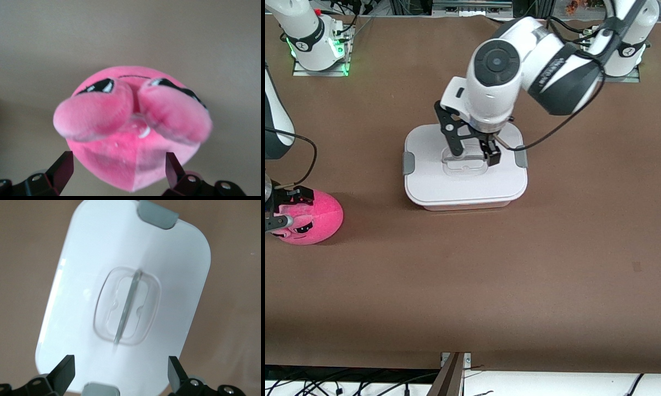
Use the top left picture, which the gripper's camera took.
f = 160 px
[request] I'd like the distance from the camera to the toy at (130,130). No need to be exact.
[reply] ~146 millimetres
[request] Which of the spot at (30,40) and the spot at (158,142) is at the front, depth-wise?
[reply] The spot at (158,142)
[request] Compare the depth of the spot at (60,125) and the spot at (195,13). Which is farther?
[reply] The spot at (195,13)
[request] Between the spot at (30,40) and the toy at (130,130), how far is it? No need to be exact.
[reply] ~244 millimetres
